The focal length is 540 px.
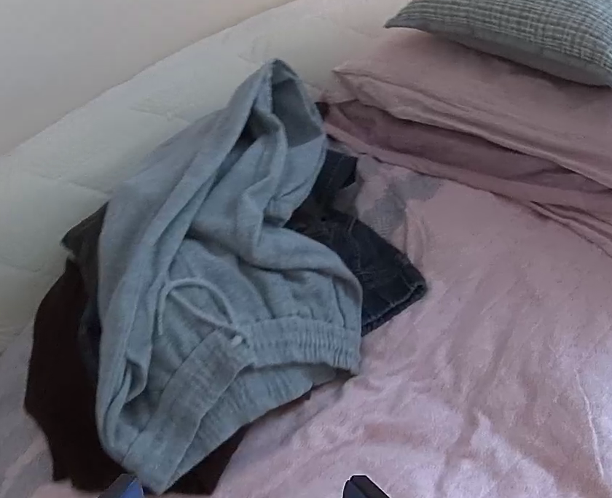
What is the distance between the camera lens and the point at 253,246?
2.070 feet

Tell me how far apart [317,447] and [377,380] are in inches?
3.90

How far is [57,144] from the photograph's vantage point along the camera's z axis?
0.943 m

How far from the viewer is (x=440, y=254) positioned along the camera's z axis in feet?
2.250

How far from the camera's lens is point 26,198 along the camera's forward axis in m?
0.920

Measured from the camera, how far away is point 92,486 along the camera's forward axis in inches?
20.24

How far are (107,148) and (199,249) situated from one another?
0.462 metres

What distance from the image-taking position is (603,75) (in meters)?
0.553

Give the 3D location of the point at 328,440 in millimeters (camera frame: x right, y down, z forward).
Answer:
(24, 183, 505)

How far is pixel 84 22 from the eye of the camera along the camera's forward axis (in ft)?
3.330

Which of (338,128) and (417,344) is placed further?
(338,128)

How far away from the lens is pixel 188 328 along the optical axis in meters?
0.548

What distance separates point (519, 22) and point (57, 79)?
2.847ft

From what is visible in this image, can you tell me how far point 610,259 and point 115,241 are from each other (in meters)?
0.589

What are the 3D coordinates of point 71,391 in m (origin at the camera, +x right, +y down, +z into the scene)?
(-0.280, 0.163, 0.592)

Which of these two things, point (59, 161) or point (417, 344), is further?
point (59, 161)

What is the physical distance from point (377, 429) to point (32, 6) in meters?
1.021

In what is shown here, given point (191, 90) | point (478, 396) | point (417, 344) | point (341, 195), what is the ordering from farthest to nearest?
point (191, 90) → point (341, 195) → point (417, 344) → point (478, 396)

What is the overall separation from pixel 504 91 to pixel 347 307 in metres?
0.376

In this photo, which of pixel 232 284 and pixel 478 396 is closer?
pixel 478 396

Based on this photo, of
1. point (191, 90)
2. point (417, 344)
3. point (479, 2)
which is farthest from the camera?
point (191, 90)

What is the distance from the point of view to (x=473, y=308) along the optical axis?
59.6 centimetres

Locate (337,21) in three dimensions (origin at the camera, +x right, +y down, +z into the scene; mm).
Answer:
(79, -505, 1133)
